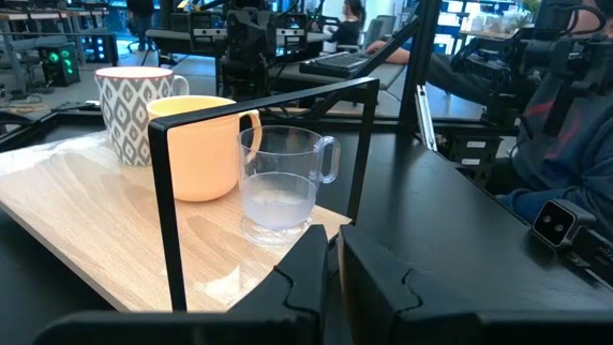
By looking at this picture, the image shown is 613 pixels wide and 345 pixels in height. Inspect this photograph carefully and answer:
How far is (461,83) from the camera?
3.375 ft

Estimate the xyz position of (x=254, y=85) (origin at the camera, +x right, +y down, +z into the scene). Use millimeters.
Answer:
(-103, -172, 690)

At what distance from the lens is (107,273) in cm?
25.7

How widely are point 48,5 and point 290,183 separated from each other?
5313 mm

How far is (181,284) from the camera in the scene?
0.172m

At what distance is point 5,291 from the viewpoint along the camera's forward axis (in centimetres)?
29.2

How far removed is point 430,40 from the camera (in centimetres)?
71.3

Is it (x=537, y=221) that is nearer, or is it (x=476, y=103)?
(x=537, y=221)

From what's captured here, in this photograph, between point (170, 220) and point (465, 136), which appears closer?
point (170, 220)

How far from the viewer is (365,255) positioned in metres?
0.081

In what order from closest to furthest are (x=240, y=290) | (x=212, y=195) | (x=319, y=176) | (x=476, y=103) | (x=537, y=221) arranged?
(x=240, y=290) → (x=319, y=176) → (x=212, y=195) → (x=537, y=221) → (x=476, y=103)

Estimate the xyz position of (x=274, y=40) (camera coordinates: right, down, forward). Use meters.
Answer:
(-0.050, -0.206, 0.546)

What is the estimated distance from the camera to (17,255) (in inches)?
13.13

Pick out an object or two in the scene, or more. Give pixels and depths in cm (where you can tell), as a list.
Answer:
- yellow mug (208,148): 32.1 cm
- white mug (133,109): 38.4 cm
- glass cup (278,184)

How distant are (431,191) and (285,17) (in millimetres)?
355

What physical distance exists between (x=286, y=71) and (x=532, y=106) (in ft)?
2.072

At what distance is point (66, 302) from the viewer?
285mm

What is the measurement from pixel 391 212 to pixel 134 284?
31.6cm
